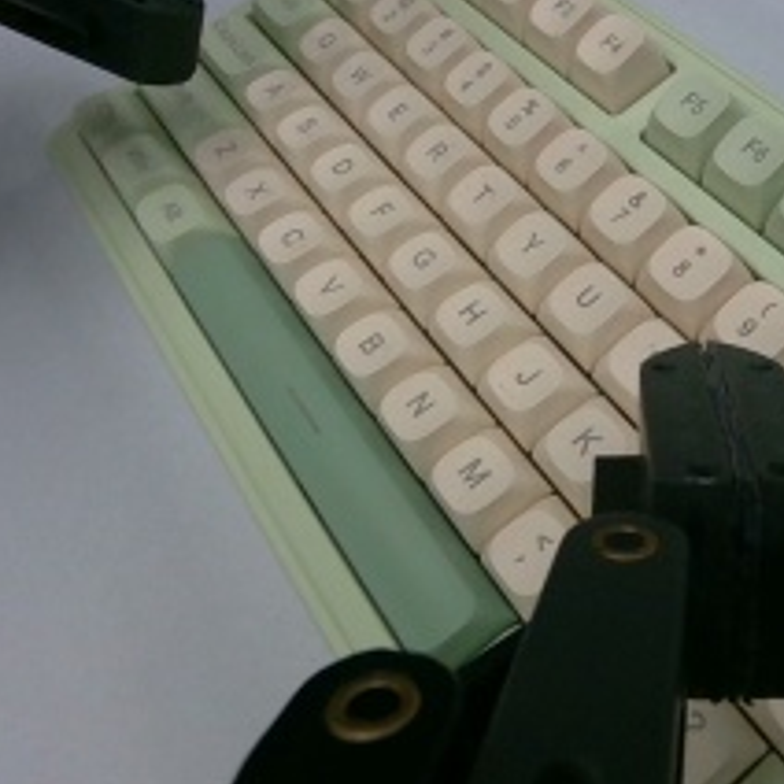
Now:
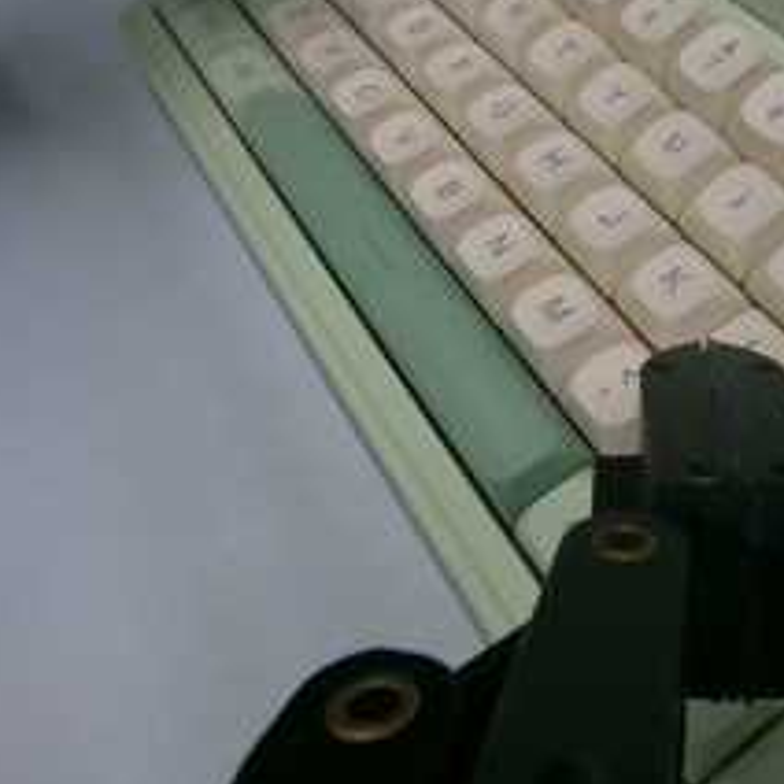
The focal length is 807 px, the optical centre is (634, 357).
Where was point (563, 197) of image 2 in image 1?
[480, 354]
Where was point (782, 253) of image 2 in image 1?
hidden
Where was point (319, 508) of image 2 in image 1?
[260, 655]
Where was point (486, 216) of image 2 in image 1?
[409, 372]
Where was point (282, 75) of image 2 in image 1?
[213, 217]
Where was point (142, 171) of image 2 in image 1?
[77, 298]
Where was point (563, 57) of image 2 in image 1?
[482, 202]
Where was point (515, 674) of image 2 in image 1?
on the gripper
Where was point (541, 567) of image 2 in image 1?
hidden
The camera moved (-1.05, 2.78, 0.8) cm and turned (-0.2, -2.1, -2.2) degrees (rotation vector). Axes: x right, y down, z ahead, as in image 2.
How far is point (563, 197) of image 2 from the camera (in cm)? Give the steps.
Match in image 1: (480, 354)
Lens distortion: small
With the camera's turn undone = (480, 354) rotated by (0.2, 2.1, 2.2) degrees = (511, 346)
Disparity in y = 346 - 197 = 149 px
Pixels from centre = 346 - 357 = -11 px
Depth = (focal length * move down - pixels from centre * move ahead) / disparity = (807 * 2.78 - (-11) * 0.8) / 149 = (2243.46 - (-8.8)) / 149 = 2252.26 / 149 = 15.1 cm
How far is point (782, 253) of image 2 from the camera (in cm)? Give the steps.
Match in image 1: hidden, so can't triangulate
Depth by eye ~ 13.6 cm
